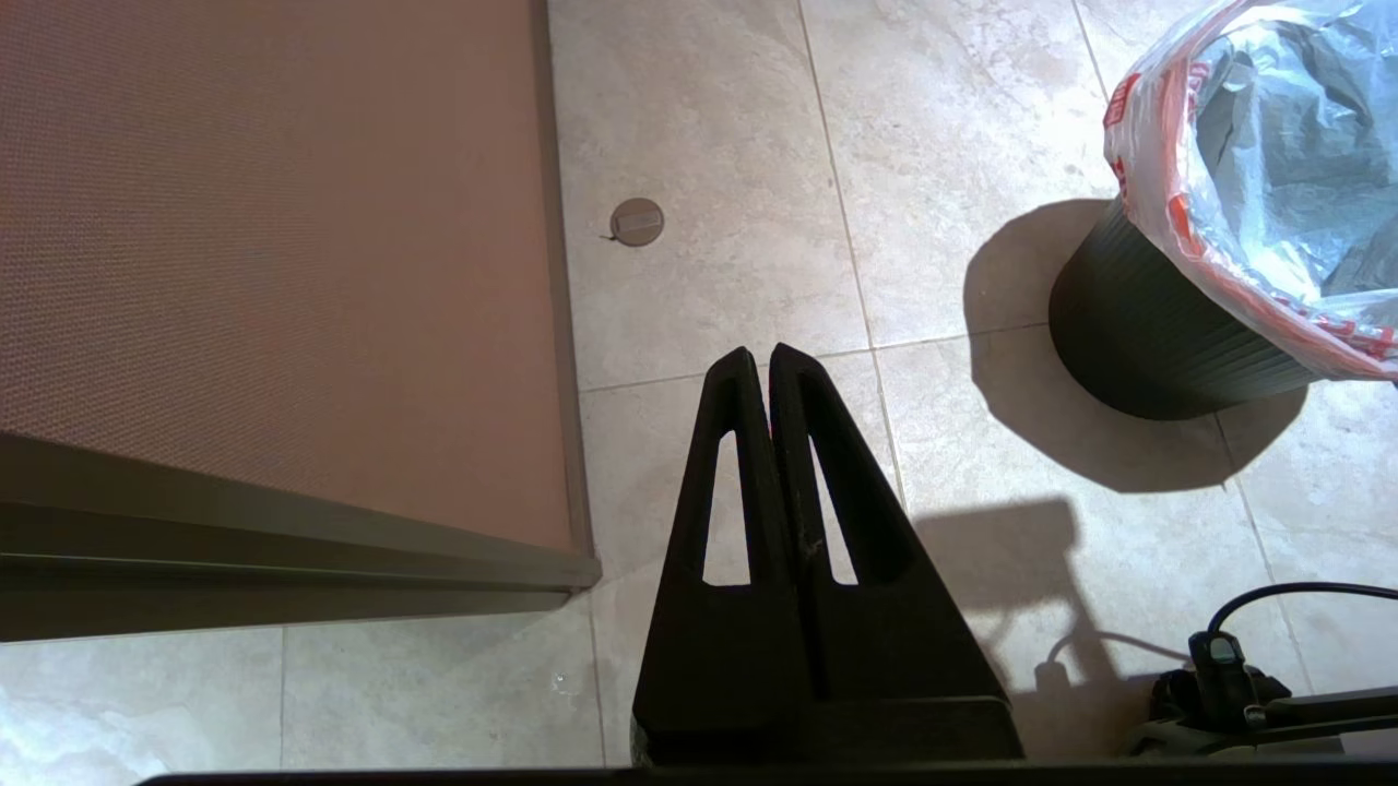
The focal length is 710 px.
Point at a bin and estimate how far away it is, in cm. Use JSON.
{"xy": [1158, 338], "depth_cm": 54.8}
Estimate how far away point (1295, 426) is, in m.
0.661
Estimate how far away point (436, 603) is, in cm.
38.1
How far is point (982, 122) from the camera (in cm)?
79.4
